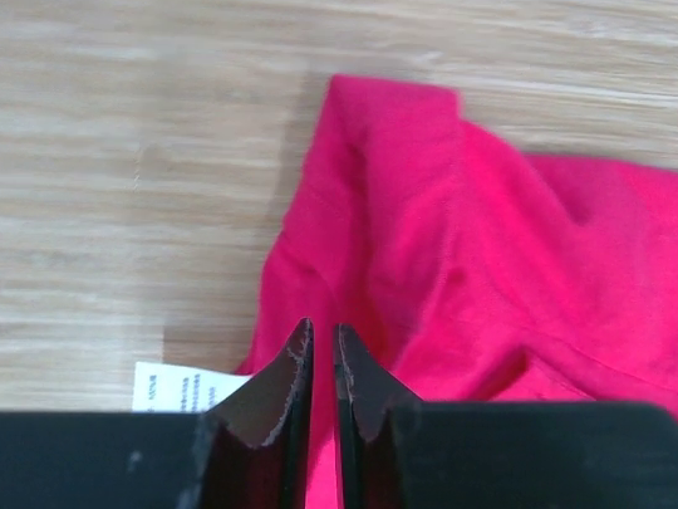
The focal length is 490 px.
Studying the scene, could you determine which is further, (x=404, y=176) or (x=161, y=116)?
(x=161, y=116)

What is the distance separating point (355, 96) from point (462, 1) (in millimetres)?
61

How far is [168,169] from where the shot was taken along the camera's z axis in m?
0.177

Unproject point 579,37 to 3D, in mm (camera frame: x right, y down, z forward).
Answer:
(90, -82, 187)

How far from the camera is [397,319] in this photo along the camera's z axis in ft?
0.529

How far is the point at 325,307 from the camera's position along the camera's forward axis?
0.176 metres

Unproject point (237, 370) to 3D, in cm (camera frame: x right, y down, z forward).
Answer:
(-3.9, 4.5, 18.8)

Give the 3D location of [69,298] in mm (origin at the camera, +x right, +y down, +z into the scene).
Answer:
(-99, 16, 179)

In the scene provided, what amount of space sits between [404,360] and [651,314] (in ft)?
0.351

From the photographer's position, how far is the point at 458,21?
0.182m

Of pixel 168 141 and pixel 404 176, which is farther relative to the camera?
pixel 168 141

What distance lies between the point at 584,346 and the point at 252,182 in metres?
0.145

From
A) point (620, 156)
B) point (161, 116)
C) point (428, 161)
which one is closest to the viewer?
point (428, 161)

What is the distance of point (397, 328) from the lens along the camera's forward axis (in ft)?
0.531

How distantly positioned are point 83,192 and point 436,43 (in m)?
0.138

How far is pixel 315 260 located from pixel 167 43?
0.091 m

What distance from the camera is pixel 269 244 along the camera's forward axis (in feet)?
0.605

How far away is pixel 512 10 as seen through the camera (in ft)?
0.601

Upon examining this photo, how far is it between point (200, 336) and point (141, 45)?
105 millimetres

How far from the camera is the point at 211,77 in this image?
17.4cm

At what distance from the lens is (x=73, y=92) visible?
0.557ft

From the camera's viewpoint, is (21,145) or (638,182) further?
(638,182)

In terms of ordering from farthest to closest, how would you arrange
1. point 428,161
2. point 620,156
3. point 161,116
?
point 620,156 > point 161,116 > point 428,161
